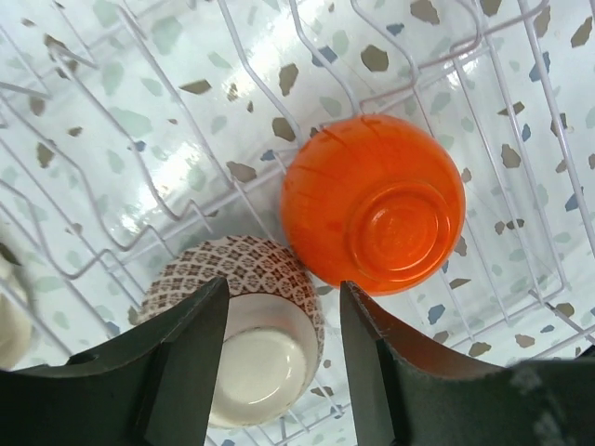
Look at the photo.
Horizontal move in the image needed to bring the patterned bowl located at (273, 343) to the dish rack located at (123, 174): left.
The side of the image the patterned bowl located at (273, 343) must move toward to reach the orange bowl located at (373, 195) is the right.
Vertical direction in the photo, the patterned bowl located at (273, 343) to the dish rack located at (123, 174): up.
